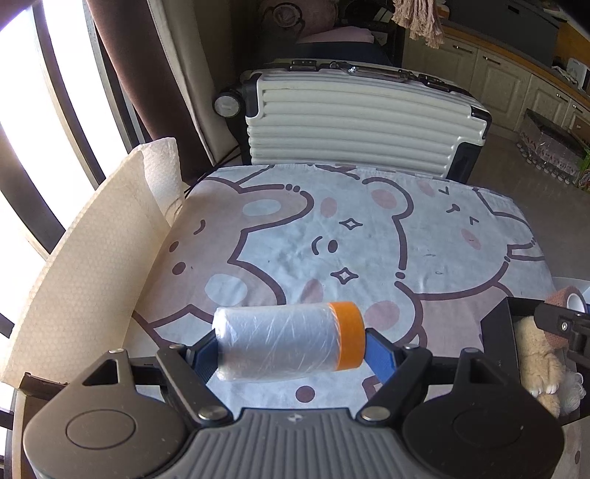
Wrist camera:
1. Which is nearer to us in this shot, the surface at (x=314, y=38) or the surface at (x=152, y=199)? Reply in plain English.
Should be the surface at (x=152, y=199).
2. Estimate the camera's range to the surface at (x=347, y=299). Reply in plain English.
It's about 358 mm away.
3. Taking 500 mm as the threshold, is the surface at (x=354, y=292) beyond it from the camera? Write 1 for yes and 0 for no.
0
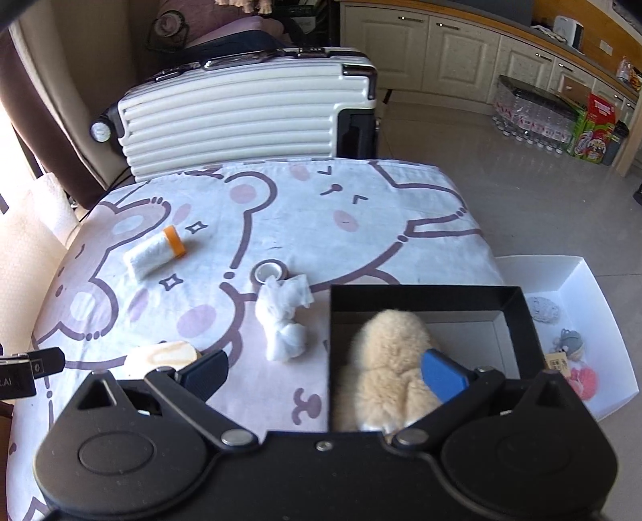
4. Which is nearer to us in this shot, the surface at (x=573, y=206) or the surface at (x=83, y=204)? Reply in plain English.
Should be the surface at (x=83, y=204).
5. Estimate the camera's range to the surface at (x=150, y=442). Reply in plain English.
It's about 48 mm away.
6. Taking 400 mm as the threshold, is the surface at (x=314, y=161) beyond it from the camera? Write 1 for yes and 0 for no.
1
